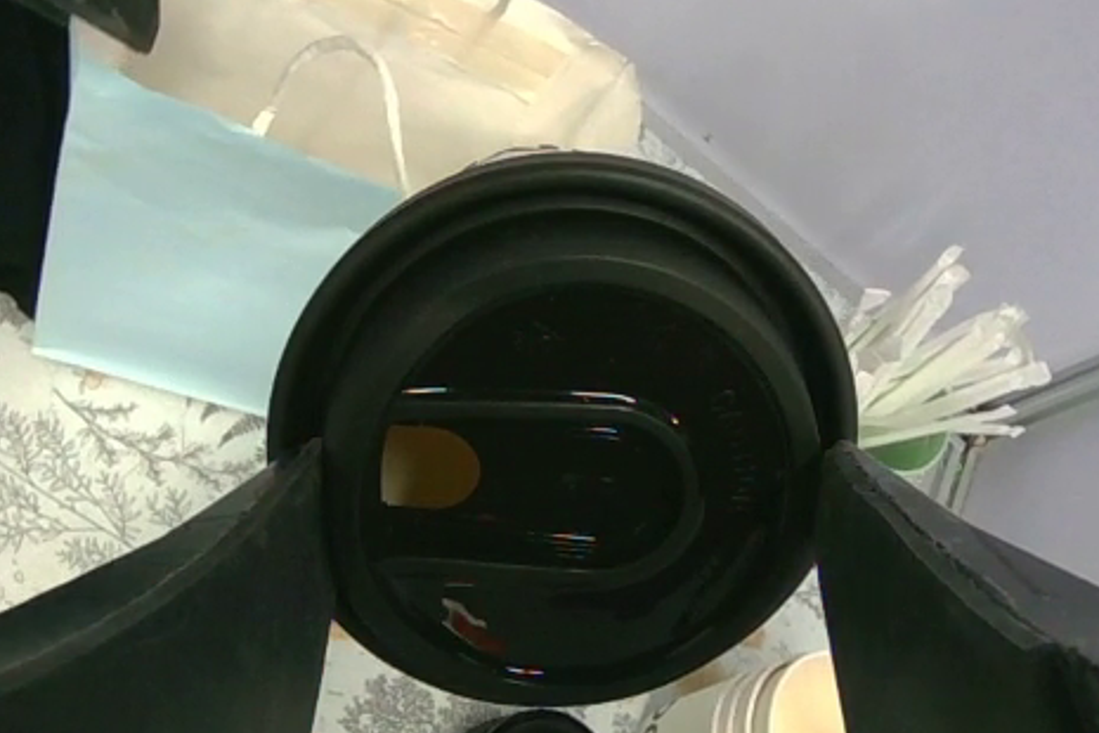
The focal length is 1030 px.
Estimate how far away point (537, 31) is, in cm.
47.8
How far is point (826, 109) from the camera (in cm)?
78.9
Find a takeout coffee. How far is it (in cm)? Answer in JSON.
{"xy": [563, 320], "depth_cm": 13.9}
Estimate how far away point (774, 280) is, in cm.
14.7
